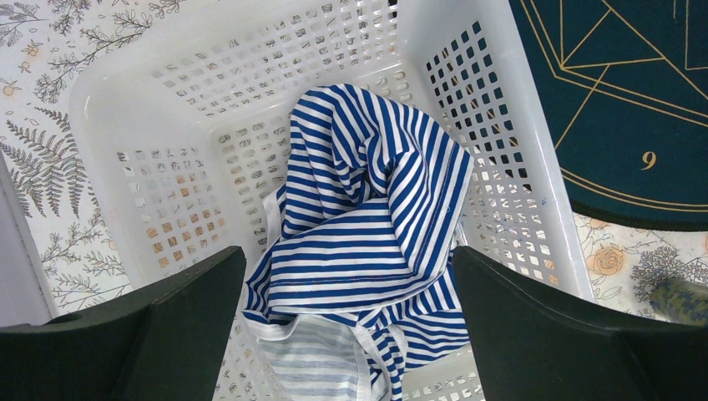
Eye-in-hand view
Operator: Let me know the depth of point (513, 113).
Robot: 211 mm.
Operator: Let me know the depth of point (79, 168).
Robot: 319 mm.
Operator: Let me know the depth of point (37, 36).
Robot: 307 mm.
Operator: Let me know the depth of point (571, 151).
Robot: 308 mm.
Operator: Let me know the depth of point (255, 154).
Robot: 311 mm.
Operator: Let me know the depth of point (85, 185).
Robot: 321 mm.
